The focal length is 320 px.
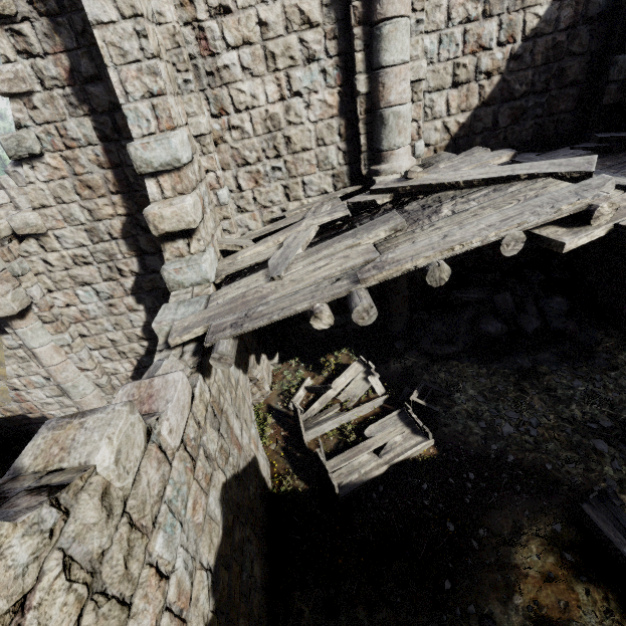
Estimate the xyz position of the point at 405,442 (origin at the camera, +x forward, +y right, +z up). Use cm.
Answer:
(660, 192, -268)

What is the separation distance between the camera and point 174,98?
559 cm

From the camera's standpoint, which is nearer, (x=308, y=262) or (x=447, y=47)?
(x=308, y=262)

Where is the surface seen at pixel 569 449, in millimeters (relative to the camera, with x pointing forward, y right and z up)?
(5956, 4810, -2563)

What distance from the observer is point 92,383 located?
30.4 feet

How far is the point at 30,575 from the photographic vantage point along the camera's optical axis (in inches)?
66.5

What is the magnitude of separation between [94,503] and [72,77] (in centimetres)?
728

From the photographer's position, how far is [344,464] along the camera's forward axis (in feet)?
21.6

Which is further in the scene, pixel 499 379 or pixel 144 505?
pixel 499 379

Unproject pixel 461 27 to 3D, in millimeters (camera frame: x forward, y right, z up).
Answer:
(6001, 2786, 5330)

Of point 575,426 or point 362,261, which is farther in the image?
point 575,426

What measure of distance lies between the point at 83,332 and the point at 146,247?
319 cm

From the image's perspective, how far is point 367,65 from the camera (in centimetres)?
596

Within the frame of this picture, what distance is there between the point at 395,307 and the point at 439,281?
4804 millimetres

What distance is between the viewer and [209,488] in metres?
4.03

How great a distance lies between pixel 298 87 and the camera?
6.29m

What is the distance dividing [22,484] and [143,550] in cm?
104

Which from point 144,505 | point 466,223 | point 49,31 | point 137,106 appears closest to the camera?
point 144,505

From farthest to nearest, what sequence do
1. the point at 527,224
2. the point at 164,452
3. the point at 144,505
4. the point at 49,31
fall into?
1. the point at 49,31
2. the point at 527,224
3. the point at 164,452
4. the point at 144,505

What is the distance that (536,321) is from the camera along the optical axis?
7482mm

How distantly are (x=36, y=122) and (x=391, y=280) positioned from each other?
8.02 metres

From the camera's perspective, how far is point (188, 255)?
5.82 meters

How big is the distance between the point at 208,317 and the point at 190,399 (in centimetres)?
121
